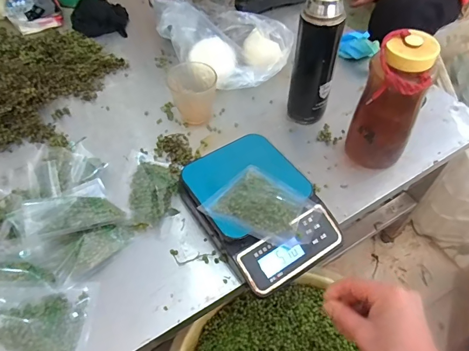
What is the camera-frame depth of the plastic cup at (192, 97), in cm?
65.1
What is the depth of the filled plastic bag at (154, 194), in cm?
56.9
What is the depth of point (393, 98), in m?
0.494
